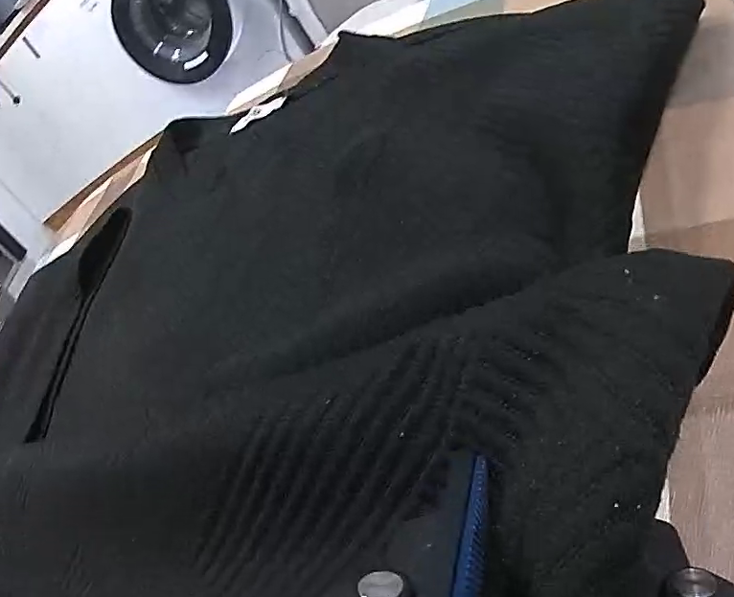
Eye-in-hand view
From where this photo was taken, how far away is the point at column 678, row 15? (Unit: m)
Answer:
The camera is 0.227 metres from the point at column 678, row 15.
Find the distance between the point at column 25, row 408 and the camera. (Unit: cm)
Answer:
That's 37.0 centimetres.
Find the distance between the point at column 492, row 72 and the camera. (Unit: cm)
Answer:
Roughly 27.0 centimetres.
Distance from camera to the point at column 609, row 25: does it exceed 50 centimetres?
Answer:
No.
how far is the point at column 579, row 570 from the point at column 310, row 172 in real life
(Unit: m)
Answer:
Around 0.254 metres, point to point.
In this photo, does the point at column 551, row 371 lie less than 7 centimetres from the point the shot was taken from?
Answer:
No.
